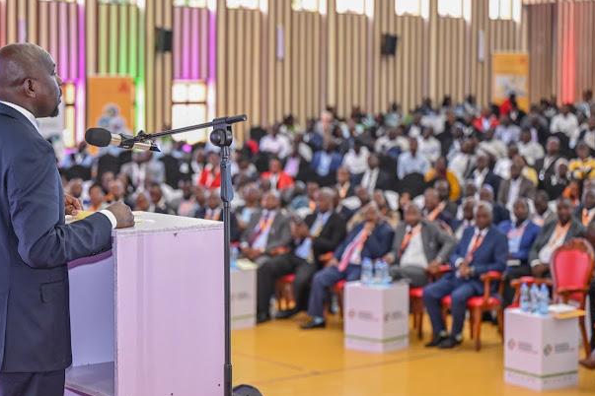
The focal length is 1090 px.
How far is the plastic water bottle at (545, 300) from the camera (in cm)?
726.2
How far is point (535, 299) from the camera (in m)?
7.309
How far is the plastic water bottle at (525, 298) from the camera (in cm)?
742.6
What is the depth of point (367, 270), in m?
8.898
